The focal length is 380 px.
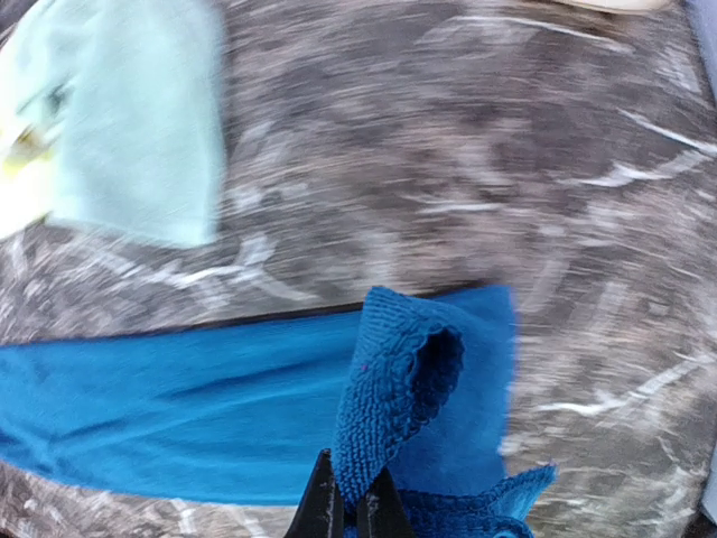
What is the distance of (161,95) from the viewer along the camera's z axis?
0.21 meters

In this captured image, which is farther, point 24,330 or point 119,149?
point 24,330

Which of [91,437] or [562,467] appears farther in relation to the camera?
[91,437]

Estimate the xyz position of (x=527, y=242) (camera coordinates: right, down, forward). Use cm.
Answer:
(11.4, -1.7, 22.6)

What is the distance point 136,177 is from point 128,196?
1.3 cm

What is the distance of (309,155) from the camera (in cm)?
23.4

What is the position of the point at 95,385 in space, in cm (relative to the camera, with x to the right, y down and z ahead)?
(-20.3, 9.3, 25.4)

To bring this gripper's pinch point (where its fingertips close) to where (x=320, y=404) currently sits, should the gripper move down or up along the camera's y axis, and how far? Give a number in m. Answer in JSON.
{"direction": "down", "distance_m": 0.036}

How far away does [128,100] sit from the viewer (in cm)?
20.3

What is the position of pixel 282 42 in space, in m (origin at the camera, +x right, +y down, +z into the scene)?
(-0.045, -0.157, 0.231)

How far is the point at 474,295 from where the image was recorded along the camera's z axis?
9.04 inches

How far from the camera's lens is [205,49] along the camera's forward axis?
212 mm

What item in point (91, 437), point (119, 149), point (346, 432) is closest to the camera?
point (346, 432)

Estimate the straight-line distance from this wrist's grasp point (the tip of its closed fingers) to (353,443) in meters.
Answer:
0.02

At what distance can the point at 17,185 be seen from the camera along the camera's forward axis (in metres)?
0.23

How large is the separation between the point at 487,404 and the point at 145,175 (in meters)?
0.27

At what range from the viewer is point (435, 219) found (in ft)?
0.76

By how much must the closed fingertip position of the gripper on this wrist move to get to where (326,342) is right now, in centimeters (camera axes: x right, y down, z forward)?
(-1.4, -0.6, 14.4)

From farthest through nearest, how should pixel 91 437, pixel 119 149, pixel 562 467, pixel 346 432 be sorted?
1. pixel 91 437
2. pixel 562 467
3. pixel 119 149
4. pixel 346 432

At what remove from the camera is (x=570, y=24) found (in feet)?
0.70

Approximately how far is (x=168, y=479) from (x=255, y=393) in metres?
0.12

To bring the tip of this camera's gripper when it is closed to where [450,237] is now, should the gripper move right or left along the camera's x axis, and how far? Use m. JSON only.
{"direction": "right", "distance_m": 0.063}

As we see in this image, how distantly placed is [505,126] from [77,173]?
27.3cm

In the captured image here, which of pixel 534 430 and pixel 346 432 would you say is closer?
pixel 346 432

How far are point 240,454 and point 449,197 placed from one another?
22.7cm

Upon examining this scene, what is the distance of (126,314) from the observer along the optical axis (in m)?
0.25

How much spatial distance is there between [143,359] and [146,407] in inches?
1.54
